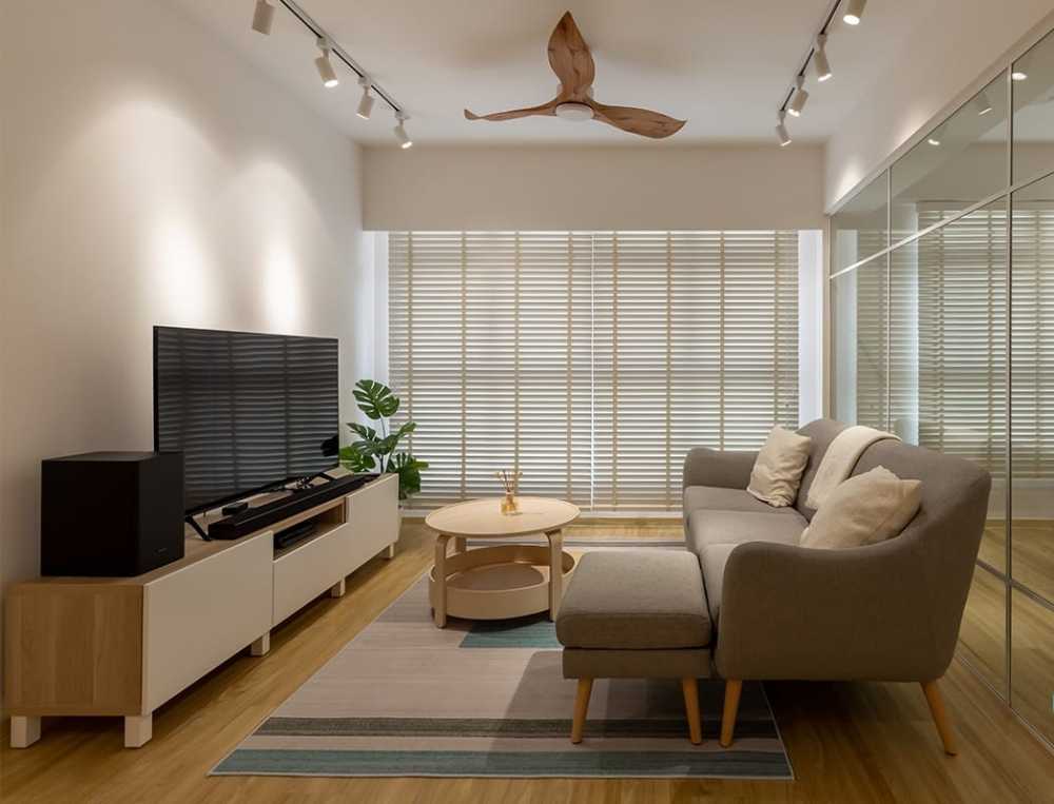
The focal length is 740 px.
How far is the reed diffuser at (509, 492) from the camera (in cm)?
379.5
